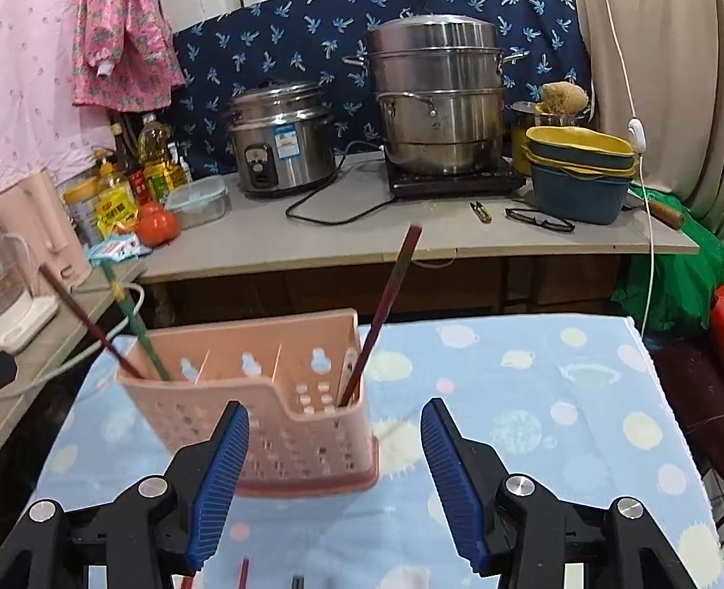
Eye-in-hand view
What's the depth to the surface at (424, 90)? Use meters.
0.662 meters
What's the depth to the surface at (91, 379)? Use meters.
0.466 meters
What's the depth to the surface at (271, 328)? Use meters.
0.293 meters
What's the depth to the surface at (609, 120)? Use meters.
0.809 meters
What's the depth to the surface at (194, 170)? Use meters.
1.215 meters
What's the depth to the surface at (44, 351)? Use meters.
0.448 meters
